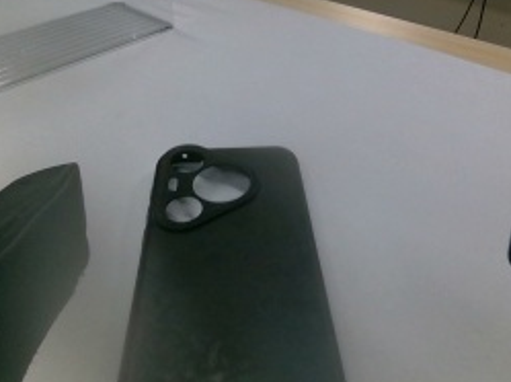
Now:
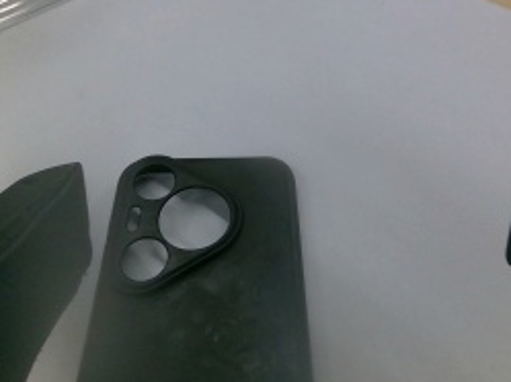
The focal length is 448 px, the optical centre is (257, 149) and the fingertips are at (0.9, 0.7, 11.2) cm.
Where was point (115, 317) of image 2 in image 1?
[163, 245]
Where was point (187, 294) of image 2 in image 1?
[219, 230]
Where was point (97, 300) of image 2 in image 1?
[146, 240]
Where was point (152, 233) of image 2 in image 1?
[188, 192]
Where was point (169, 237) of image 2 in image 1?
[201, 195]
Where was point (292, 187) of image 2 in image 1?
[297, 167]
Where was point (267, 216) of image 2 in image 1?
[280, 182]
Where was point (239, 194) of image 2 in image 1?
[255, 167]
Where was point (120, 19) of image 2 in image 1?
[145, 67]
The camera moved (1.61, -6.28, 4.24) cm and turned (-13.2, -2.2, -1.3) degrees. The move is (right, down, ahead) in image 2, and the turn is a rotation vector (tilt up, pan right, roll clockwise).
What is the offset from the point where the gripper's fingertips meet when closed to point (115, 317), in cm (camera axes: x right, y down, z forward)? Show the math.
Match in image 1: (163, 245)
Lens distortion: small
Corrected for the turn = (163, 245) rotated by (13.2, 2.2, 1.3) degrees = (182, 138)
Disparity in y = 138 - 317 = -179 px
Pixels from centre = 138 - 149 = -11 px
Depth = (focal length * move down - pixels from centre * move ahead) / disparity = (448 * (-6.28) - (-11) * 4.24) / (-179) = (-2813.44 - (-46.64)) / (-179) = -2766.8 / (-179) = 15.5 cm
Right of the camera = (x - centre x) * depth / focal length = (115 - 257) * 15.5 / 448 = -4.9 cm
Down from the camera = (y - centre y) * depth / focal length = (317 - 149) * 15.5 / 448 = 5.8 cm
From the fingertips = (right, down, depth) - fingertips = (-4.9, 5.8, 15.5) - (0.9, 0.7, 11.2) = (-5.8, 5.1, 4.3) cm
Would the fingertips close on that exact spot? no
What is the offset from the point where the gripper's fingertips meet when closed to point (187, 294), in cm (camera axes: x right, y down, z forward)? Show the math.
Match in image 1: (219, 230)
Lens distortion: small
Corrected for the turn = (219, 230) rotated by (13.2, 2.2, 1.3) degrees = (236, 125)
Disparity in y = 125 - 294 = -169 px
Pixels from centre = 125 - 149 = -24 px
Depth = (focal length * move down - pixels from centre * move ahead) / disparity = (448 * (-6.28) - (-24) * 4.24) / (-169) = (-2813.44 - (-101.76)) / (-169) = -2711.68 / (-169) = 16.0 cm
Right of the camera = (x - centre x) * depth / focal length = (187 - 257) * 16.0 / 448 = -2.5 cm
Down from the camera = (y - centre y) * depth / focal length = (294 - 149) * 16.0 / 448 = 5.2 cm
From the fingertips = (right, down, depth) - fingertips = (-2.5, 5.2, 16.0) - (0.9, 0.7, 11.2) = (-3.4, 4.5, 4.8) cm
Would the fingertips close on that exact spot? no
